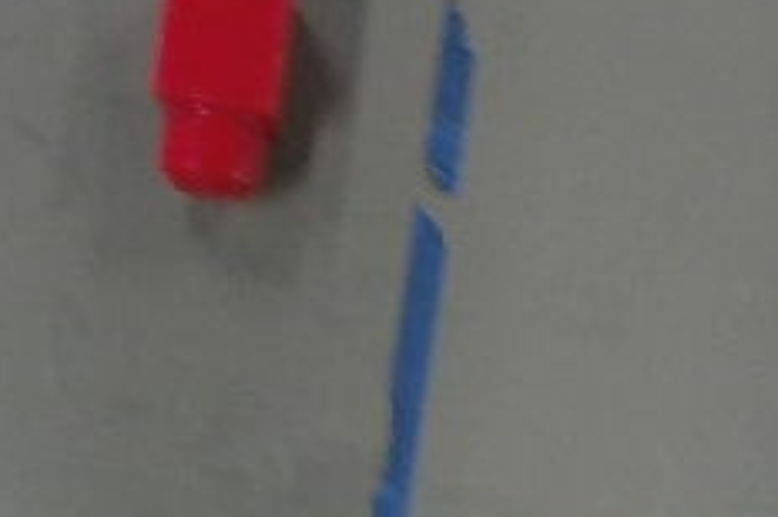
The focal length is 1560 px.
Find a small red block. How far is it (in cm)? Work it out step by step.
Pixel: (226, 5)
Opposite edges: (155, 68), (282, 83)
Apparent size = √((282 - 155)² + (83 - 68)²) = 128 px
Real size ≈ 3.1 cm
Depth = focal length · real size / apparent size = 1560 · 3.1 / 128 = 37.8 cm
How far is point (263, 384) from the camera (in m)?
0.413
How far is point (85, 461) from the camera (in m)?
0.410
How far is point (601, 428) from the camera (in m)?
0.417
